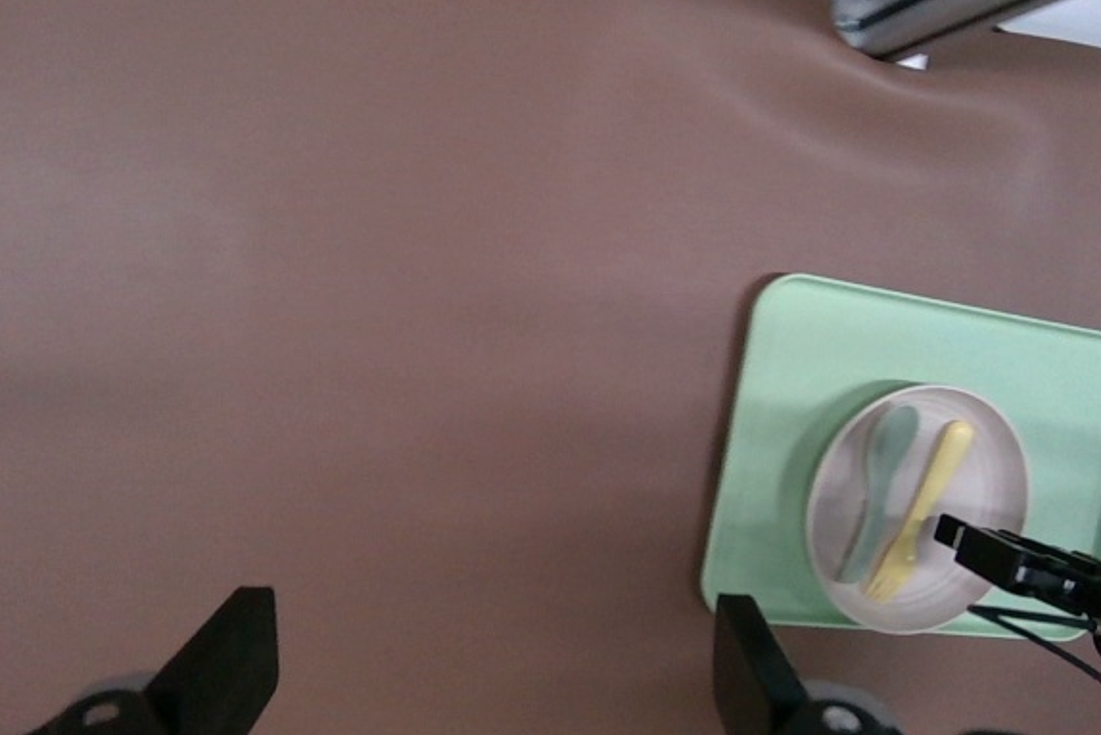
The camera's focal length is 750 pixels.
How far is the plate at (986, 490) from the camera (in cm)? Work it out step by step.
Actual span ≈ 19.4 cm
Edge pixels: (852, 617), (976, 396)
Apparent span = sqrt((976 - 852)^2 + (617 - 396)^2) = 253 px
Depth = focal length * actual span / apparent span = 750 * 19.4 / 253 = 57.5 cm
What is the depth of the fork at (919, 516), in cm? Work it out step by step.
Actual span ≈ 15.3 cm
Edge pixels: (878, 601), (966, 422)
Apparent span = sqrt((966 - 878)^2 + (601 - 422)^2) = 199 px
Depth = focal length * actual span / apparent span = 750 * 15.3 / 199 = 57.7 cm
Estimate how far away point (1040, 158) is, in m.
0.592
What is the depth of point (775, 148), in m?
0.538
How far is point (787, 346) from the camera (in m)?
0.553
